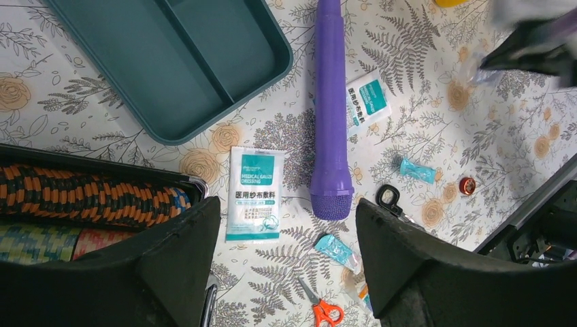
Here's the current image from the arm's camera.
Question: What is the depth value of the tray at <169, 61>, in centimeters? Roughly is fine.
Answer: about 27 centimeters

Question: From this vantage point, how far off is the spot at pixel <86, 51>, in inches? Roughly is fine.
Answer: about 9 inches

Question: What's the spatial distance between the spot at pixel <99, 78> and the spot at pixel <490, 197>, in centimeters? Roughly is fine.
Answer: about 54 centimeters

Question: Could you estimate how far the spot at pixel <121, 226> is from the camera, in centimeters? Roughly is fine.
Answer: about 25 centimeters

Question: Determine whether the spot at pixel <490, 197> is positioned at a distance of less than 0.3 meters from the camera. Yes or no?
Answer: no

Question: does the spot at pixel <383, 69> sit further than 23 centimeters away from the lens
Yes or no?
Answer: yes

